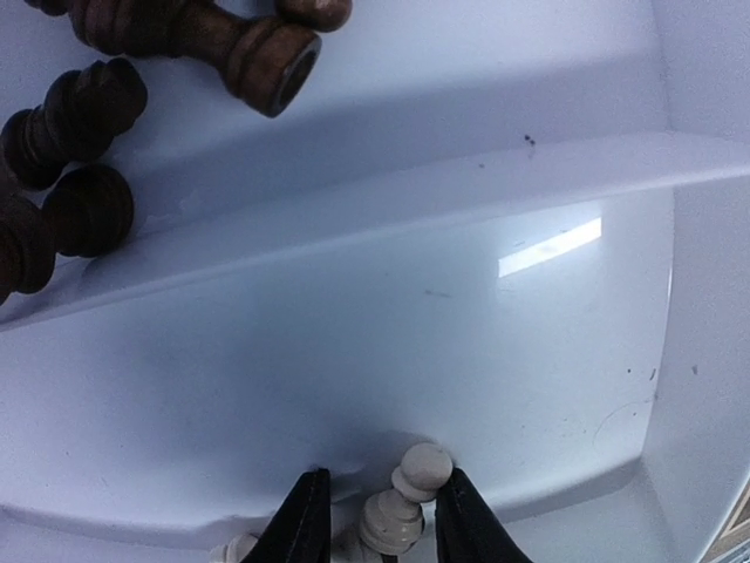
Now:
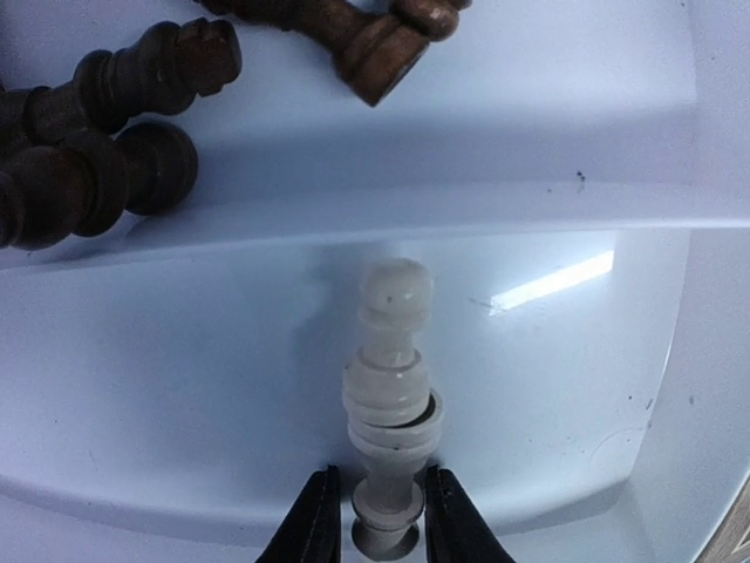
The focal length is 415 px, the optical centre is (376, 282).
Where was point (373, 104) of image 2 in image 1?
moved
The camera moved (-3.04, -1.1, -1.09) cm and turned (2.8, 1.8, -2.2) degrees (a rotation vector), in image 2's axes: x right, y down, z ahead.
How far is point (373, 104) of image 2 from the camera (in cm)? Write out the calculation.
Match in image 1: it moved, so can't triangulate
Depth by eye ~ 6.0 cm
